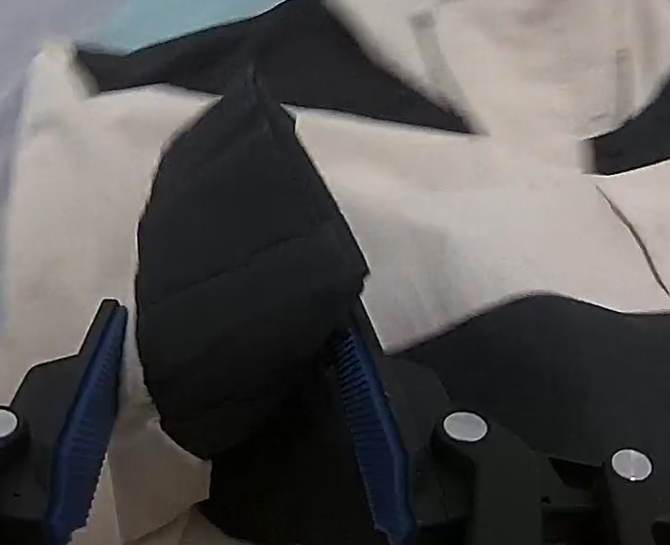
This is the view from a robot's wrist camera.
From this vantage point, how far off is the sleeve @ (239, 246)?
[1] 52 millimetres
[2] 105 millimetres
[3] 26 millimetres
2

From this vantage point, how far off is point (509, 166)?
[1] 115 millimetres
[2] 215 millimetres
2

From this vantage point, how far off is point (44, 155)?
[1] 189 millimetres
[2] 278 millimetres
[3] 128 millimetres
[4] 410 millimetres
1

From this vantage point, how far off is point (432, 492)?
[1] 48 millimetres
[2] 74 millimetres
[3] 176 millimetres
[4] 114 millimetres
2

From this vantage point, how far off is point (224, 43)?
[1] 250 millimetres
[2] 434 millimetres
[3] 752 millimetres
1

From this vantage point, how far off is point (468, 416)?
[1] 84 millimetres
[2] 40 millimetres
1

